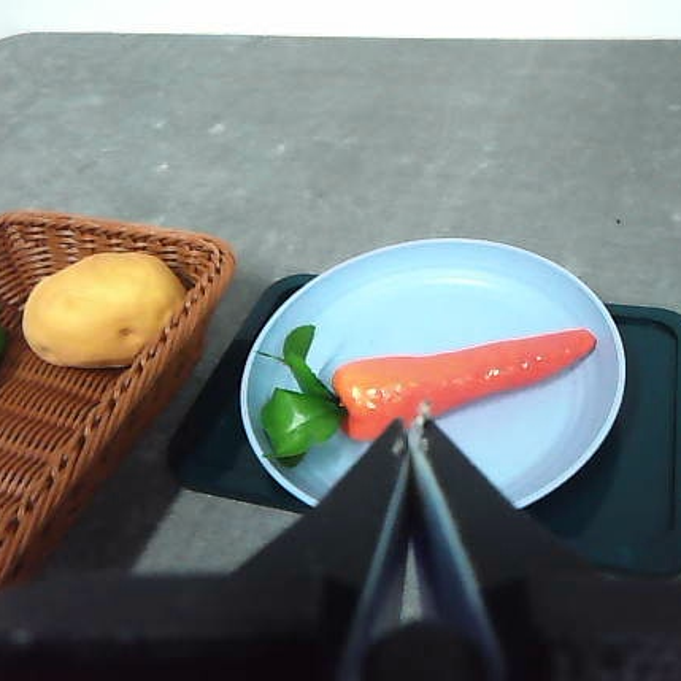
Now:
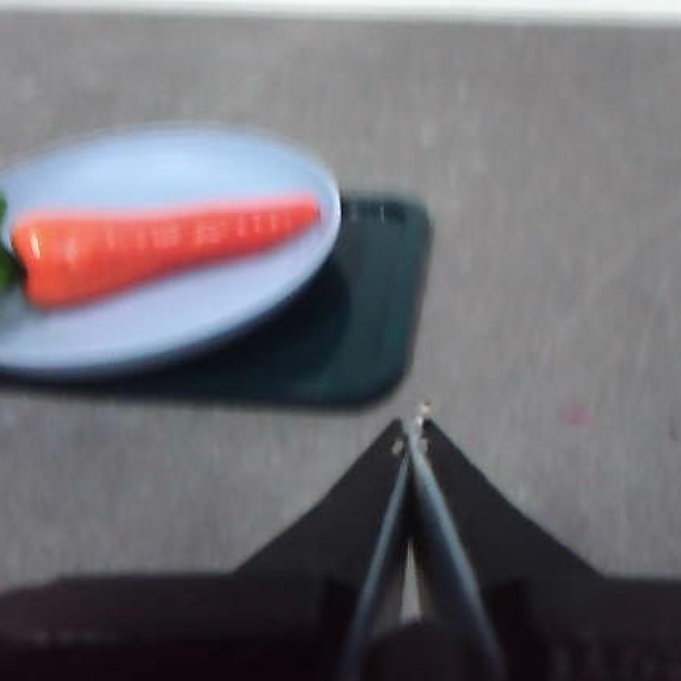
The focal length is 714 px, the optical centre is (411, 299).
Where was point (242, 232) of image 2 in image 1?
[526, 365]
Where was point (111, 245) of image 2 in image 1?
[417, 386]
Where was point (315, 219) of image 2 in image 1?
[592, 348]
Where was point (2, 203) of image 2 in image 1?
[312, 335]
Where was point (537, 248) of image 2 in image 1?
out of view
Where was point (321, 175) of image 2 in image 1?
[596, 298]
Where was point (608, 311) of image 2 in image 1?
out of view
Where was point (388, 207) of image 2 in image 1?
[654, 319]
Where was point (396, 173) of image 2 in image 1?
[652, 267]
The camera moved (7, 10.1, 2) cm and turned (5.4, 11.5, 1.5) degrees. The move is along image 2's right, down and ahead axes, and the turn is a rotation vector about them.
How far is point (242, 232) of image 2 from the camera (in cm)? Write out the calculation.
In image 1: (526, 365)
Lens distortion: small
Without the rotation = (526, 365) rotated by (-5.4, -11.5, -1.5) degrees = (385, 431)
Shift in y = 431 - 232 = 199 px
Pixels from centre = 431 - 299 = 132 px
Depth = (focal length * move down - pixels from centre * move ahead) / shift = (714 * 10.1 - 132 * 2) / 199 = (7211.4 - 264) / 199 = 6947.4 / 199 = 34.9 cm
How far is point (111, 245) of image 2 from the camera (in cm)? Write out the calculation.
In image 1: (417, 386)
Lens distortion: small
Without the rotation = (417, 386) rotated by (-5.4, -11.5, -1.5) degrees = (274, 460)
Shift in y = 460 - 245 = 215 px
Pixels from centre = 460 - 299 = 161 px
Depth = (focal length * move down - pixels from centre * move ahead) / shift = (714 * 10.1 - 161 * 2) / 215 = (7211.4 - 322) / 215 = 6889.4 / 215 = 32.0 cm
